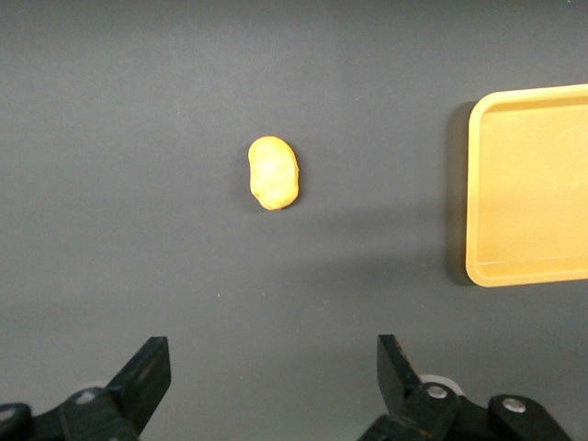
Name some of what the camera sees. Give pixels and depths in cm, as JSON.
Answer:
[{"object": "potato", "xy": [272, 174], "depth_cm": 43.9}]

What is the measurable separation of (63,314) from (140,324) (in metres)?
0.115

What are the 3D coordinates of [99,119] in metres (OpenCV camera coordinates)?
(-0.262, -0.139, 0.469)

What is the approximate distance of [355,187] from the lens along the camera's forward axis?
495mm

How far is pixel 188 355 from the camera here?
1.810ft

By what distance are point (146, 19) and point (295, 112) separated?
217mm

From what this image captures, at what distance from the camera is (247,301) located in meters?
0.532

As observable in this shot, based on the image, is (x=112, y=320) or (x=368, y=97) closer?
(x=368, y=97)

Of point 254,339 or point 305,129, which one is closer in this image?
point 305,129

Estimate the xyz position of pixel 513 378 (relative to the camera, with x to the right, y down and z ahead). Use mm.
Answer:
(349, 250, 570)

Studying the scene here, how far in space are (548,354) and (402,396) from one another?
59.4cm

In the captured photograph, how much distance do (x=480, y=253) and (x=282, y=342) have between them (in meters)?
0.324

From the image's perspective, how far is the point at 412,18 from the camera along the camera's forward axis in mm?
446

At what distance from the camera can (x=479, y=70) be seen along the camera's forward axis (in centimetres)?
46.1

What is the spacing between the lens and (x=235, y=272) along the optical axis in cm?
52.1

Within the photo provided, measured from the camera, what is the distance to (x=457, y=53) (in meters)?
0.456

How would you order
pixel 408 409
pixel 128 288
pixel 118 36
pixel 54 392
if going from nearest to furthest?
pixel 408 409 → pixel 118 36 → pixel 128 288 → pixel 54 392

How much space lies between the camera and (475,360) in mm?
561
